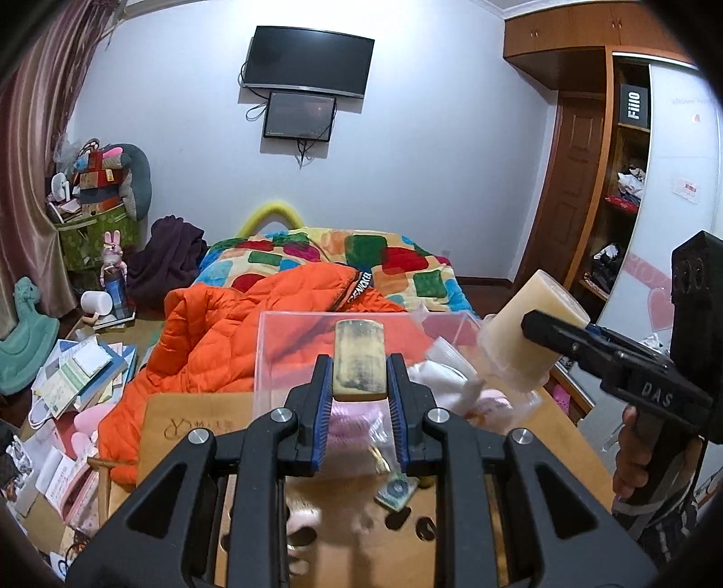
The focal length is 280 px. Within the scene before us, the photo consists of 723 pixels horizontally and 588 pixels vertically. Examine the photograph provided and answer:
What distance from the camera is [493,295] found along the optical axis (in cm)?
225.1

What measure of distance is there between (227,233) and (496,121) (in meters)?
2.097

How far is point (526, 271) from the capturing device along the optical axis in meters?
2.206

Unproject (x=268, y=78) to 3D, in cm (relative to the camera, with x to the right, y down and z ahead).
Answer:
(-52.4, -120.0, 115.7)

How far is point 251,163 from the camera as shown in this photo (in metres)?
1.439

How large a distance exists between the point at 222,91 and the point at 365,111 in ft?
2.928

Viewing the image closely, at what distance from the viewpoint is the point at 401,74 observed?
4.458 ft

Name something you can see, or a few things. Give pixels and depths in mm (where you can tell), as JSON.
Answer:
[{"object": "wardrobe", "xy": [678, 151]}, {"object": "clear plastic bin", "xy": [280, 353]}, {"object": "wooden table", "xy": [194, 420], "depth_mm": 215}, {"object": "flat tan wooden block", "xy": [359, 359], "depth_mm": 118}, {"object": "orange jacket", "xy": [225, 343], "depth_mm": 333}]

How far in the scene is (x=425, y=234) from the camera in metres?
2.008

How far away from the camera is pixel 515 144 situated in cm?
176.5

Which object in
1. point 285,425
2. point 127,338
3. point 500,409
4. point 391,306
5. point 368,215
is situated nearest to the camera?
point 285,425

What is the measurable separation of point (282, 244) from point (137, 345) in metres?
0.620

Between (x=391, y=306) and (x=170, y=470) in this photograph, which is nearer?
(x=170, y=470)

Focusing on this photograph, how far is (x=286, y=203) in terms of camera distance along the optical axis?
1625 mm

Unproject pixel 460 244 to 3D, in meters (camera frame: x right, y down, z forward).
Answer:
(0.797, -0.391, 2.129)

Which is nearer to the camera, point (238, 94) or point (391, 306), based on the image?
point (391, 306)

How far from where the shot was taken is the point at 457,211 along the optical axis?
1.964m

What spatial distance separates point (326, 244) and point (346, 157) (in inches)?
33.71
